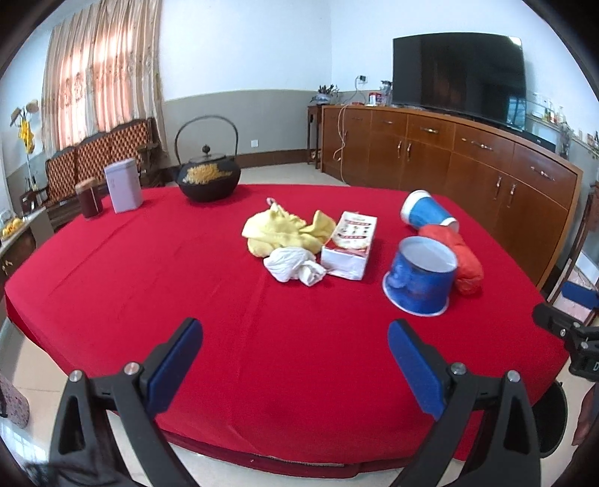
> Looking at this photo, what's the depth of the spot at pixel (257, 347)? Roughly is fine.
19 centimeters
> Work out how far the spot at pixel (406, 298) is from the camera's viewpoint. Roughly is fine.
21 centimeters
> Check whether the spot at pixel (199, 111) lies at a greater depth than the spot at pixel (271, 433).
yes
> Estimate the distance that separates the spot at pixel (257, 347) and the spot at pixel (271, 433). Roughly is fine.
8 centimeters
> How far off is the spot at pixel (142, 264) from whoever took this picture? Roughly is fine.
28 centimeters
